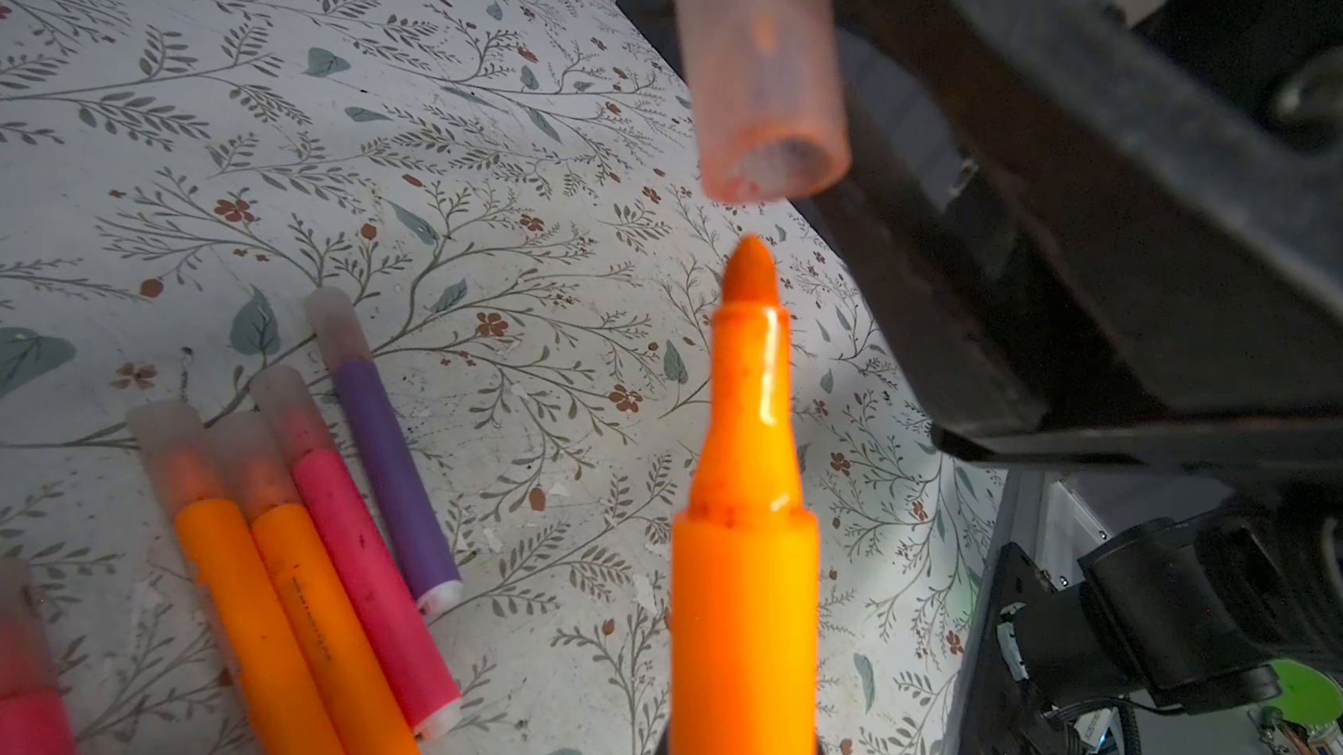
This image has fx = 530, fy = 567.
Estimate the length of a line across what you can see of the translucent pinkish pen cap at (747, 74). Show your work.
Physical size ≈ 1.6 cm
Edge pixels: (687, 83), (838, 62)
Size in pixels = √((838 − 687)² + (83 − 62)²) = 152 px
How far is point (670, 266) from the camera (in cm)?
38.7
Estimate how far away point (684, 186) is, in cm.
46.4
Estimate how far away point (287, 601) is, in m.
0.159
